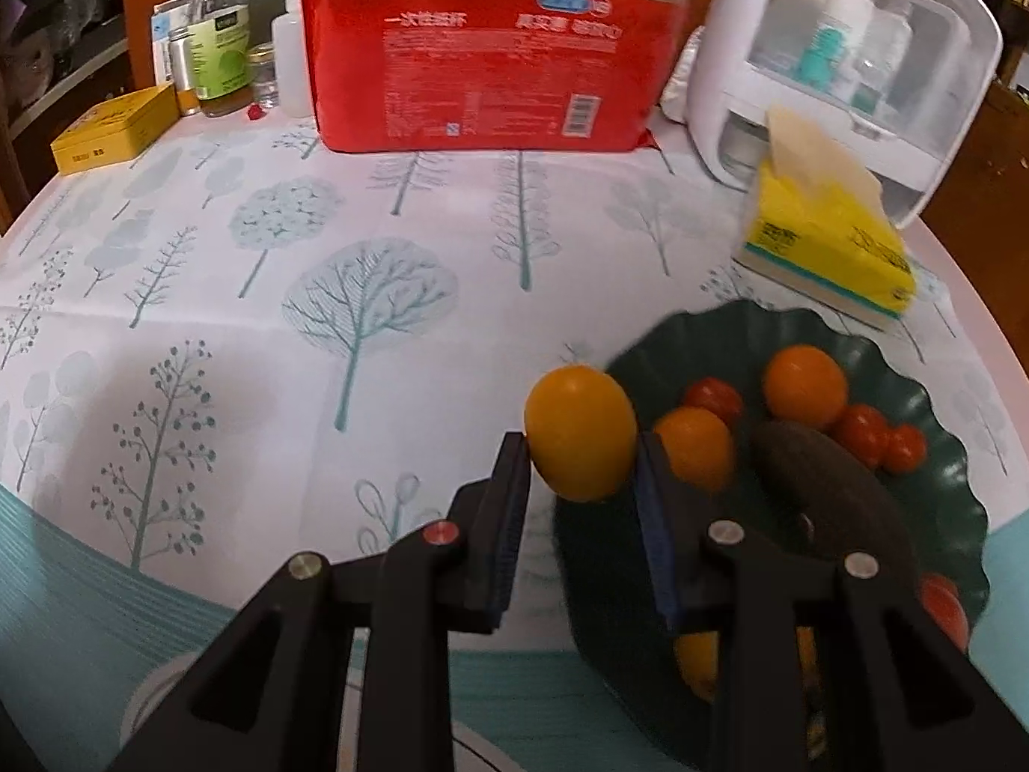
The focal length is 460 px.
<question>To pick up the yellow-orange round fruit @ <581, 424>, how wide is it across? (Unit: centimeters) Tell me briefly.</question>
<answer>The yellow-orange round fruit @ <581, 424> measures 3 centimetres across.</answer>
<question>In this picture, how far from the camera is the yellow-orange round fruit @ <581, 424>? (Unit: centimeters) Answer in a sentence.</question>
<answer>The range from the camera to the yellow-orange round fruit @ <581, 424> is 11 centimetres.</answer>
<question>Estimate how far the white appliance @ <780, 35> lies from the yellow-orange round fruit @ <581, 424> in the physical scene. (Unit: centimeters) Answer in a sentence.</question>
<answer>Measured in 3D, the distance from the yellow-orange round fruit @ <581, 424> to the white appliance @ <780, 35> is 44 centimetres.</answer>
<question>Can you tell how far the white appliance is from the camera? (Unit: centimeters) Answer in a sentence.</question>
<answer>The distance between the lens and the white appliance is 35 centimetres.</answer>
